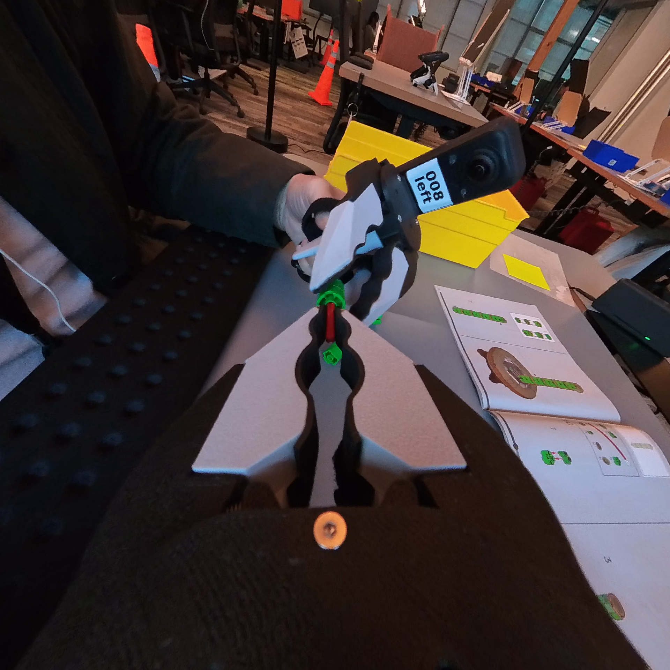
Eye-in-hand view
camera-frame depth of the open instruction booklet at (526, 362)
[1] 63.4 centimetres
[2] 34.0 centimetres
2
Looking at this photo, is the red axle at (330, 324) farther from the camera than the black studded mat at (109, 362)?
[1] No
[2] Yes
1
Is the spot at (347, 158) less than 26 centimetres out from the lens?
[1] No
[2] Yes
1
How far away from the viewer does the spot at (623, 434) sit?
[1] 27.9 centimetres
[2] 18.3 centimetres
1
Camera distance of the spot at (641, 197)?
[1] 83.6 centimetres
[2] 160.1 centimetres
2
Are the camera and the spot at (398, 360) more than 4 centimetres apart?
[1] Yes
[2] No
1
